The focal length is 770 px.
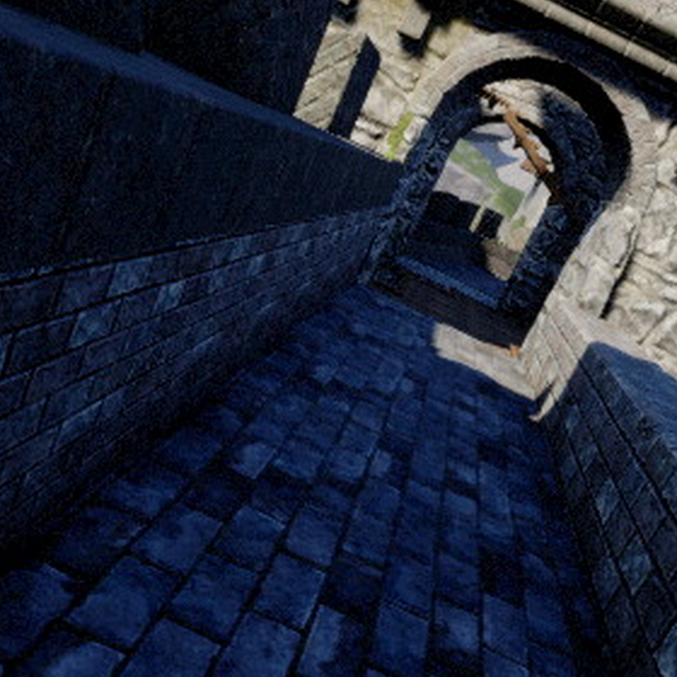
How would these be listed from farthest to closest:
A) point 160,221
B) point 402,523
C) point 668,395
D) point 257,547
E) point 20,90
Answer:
point 668,395
point 402,523
point 257,547
point 160,221
point 20,90

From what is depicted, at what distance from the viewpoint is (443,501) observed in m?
4.93

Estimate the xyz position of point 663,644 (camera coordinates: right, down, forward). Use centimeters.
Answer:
(150, 142, 334)

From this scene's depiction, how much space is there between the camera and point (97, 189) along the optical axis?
88.1 inches

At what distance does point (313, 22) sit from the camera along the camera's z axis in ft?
19.4

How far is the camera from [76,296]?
2403 mm

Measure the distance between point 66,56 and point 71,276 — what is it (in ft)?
2.22

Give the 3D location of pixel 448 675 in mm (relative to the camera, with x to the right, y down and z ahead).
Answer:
(476, 1458, 3153)

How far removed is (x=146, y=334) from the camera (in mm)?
3199

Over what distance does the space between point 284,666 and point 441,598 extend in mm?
1179

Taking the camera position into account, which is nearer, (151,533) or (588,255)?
(151,533)

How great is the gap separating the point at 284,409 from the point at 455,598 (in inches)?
75.3

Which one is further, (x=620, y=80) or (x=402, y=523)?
(x=620, y=80)

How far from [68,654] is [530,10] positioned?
9.38 meters

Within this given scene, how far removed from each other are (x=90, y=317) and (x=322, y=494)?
2092mm

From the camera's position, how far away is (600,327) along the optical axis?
9211mm

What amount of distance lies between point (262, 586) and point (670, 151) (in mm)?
8933

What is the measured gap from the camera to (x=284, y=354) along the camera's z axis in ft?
21.0

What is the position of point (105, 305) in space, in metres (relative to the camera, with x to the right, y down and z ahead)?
(-0.76, -0.09, 2.65)

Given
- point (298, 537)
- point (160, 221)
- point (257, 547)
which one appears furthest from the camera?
point (298, 537)

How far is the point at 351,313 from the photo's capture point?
9.10m

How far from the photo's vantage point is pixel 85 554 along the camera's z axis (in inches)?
117

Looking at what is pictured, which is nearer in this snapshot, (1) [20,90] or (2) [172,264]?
(1) [20,90]
